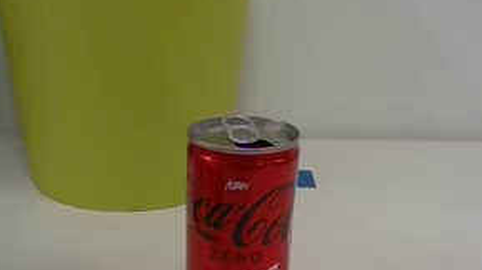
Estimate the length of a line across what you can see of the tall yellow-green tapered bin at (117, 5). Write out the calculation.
Actual size ≈ 16.5 cm
Edges: (3, 26), (243, 30)
Apparent size = √((243 − 3)² + (30 − 26)²) = 240 px
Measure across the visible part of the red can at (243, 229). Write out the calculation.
Actual size ≈ 4.8 cm
Edges: (188, 228), (291, 231)
Apparent size = √((291 − 188)² + (231 − 228)²) = 103 px
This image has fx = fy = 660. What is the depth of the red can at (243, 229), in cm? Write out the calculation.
Distance from the camera = focal length × actual size ÷ apparent size = 660 × 4.8 ÷ 103 = 30.8 cm
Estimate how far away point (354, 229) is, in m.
0.45
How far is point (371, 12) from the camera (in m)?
0.57
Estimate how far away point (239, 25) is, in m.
0.46
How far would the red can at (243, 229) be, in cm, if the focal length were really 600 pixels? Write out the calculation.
Distance from the camera = focal length × actual size ÷ apparent size = 600 × 4.8 ÷ 103 = 28.0 cm
